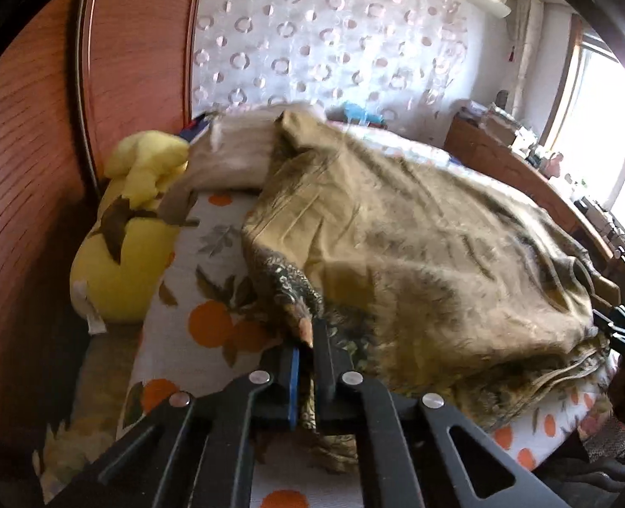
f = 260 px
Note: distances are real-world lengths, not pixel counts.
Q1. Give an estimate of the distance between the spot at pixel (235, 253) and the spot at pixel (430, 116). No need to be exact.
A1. Around 2.32 m.

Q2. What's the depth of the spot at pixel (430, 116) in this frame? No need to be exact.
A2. It's 1.83 m away.

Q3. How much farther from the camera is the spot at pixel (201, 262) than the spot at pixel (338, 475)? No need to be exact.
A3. 0.07 m farther.

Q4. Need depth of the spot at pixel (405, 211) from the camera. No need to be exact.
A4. Around 0.23 m.

